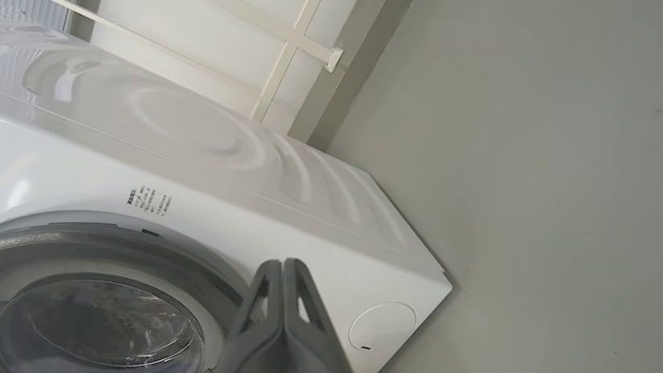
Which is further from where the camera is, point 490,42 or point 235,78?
point 235,78

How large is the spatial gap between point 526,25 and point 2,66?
0.76 metres

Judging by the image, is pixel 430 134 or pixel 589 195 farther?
pixel 430 134

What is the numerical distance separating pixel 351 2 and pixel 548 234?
0.91m

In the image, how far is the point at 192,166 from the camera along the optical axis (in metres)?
0.45

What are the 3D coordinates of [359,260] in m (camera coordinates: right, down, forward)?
(0.035, 0.094, 0.510)

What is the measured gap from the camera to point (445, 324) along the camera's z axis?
23.75 inches

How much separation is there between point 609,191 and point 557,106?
0.502ft

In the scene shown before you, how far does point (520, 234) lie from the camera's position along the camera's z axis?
562mm

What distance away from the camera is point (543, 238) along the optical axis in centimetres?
52.9

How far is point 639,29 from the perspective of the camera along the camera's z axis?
0.53m

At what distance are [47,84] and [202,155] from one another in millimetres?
197

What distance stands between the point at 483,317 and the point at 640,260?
0.19 m

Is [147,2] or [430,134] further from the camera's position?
[147,2]

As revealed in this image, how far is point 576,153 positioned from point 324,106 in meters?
0.73

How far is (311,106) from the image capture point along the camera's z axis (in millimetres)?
1214

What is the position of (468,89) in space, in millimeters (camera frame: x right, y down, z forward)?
(243, -172, 771)

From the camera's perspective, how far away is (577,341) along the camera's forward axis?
1.471 ft

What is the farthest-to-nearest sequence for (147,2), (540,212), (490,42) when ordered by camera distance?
(147,2)
(490,42)
(540,212)

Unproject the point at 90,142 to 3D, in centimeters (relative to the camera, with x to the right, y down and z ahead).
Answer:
(-24.7, -4.6, 38.1)

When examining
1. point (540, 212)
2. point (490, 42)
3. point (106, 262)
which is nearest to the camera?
point (106, 262)

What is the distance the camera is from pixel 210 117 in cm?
60.2

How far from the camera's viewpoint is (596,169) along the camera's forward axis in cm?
50.8
